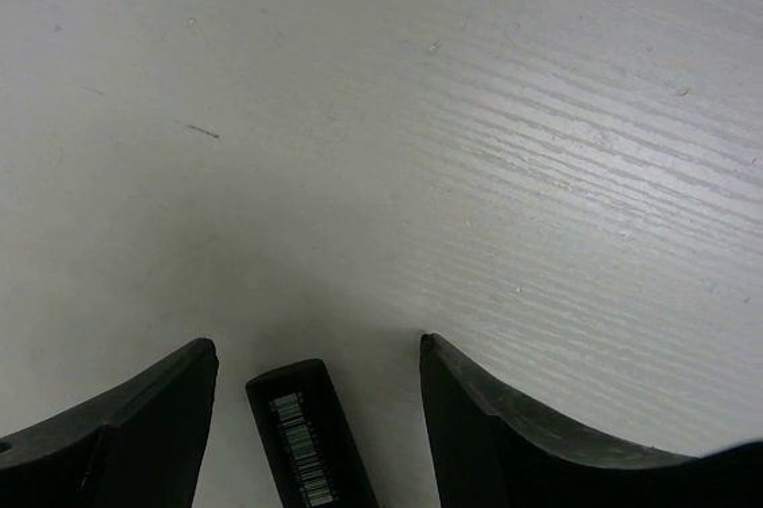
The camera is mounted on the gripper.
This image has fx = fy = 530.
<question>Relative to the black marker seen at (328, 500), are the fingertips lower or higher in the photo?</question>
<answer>higher</answer>
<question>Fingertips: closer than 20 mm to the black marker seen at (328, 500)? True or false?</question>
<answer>false</answer>
